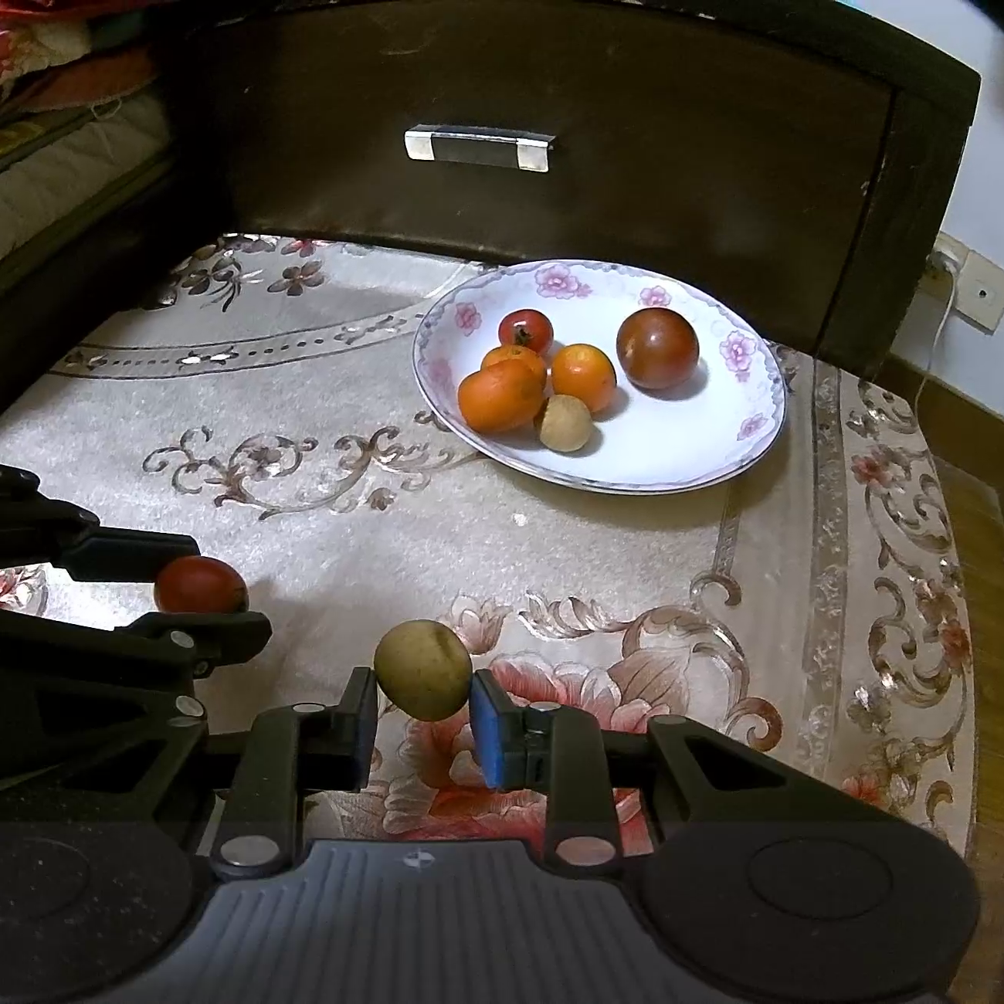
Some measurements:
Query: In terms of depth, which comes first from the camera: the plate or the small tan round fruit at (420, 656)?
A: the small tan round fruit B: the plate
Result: A
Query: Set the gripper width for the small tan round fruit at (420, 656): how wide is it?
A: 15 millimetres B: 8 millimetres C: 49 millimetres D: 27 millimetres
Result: D
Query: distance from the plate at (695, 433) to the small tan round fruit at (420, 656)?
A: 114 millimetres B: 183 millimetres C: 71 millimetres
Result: B
